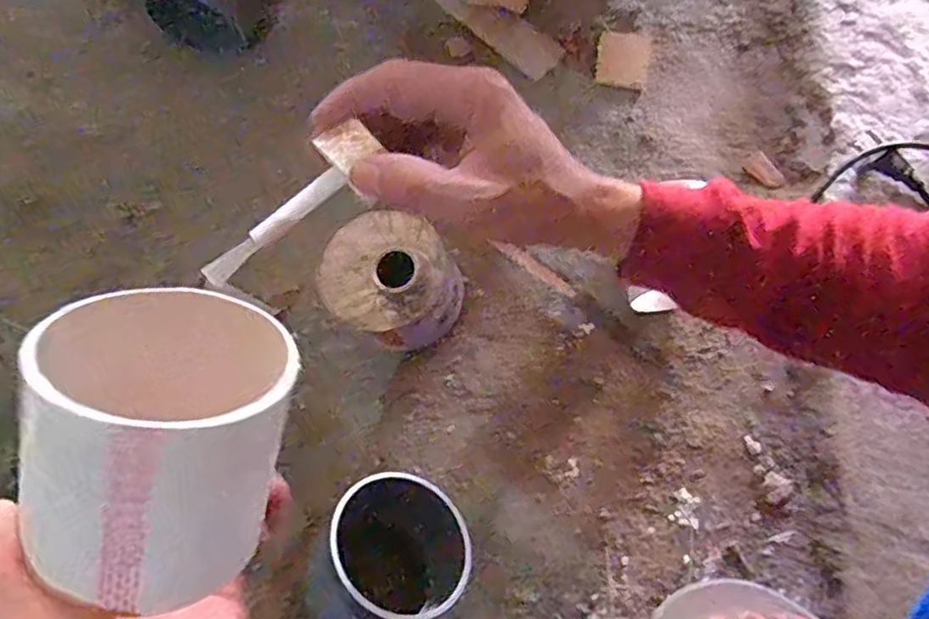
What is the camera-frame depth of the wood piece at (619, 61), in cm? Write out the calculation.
Edge pixels: (623, 32), (623, 89)
Actual size across the view ≈ 5.8 cm
Apparent size = 89 − 32 = 57 px
Focal length ≈ 650 px
Depth = focal length × actual size / apparent size = 650 × 5.8 / 57 = 66.1 cm
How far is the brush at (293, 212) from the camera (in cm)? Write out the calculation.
Edge pixels: (205, 288), (366, 127)
Actual size across the view ≈ 10.9 cm
Apparent size = √((366 − 205)² + (288 − 127)²) = 228 px
Depth = focal length × actual size / apparent size = 650 × 10.9 / 228 = 31.1 cm
